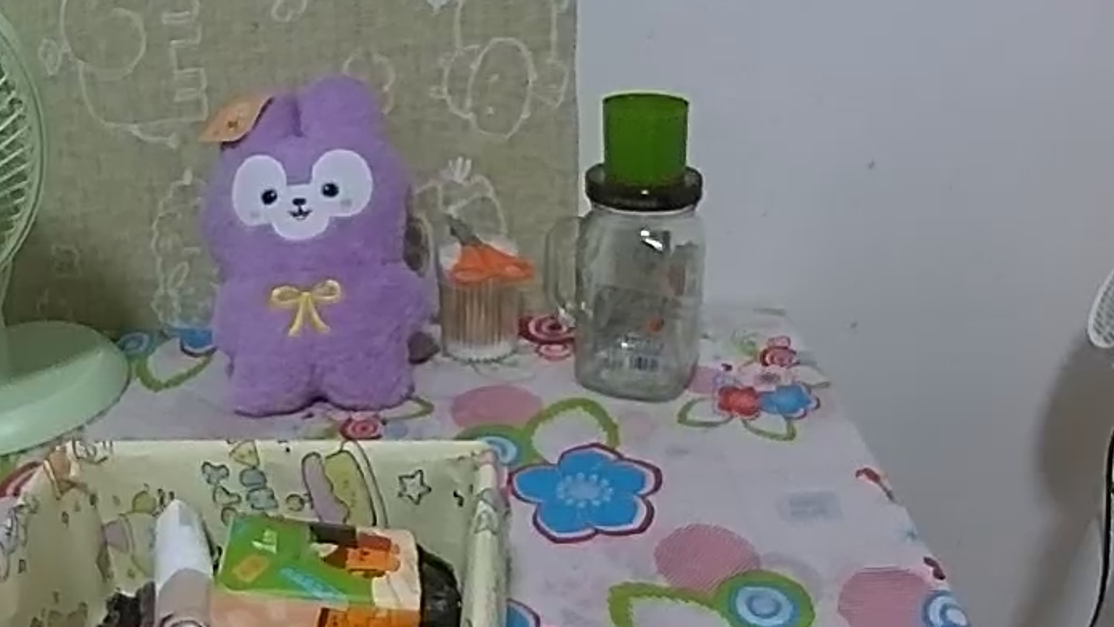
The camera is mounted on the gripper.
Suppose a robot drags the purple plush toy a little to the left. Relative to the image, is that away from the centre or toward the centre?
Away from the centre.
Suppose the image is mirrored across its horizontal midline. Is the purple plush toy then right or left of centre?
Left.
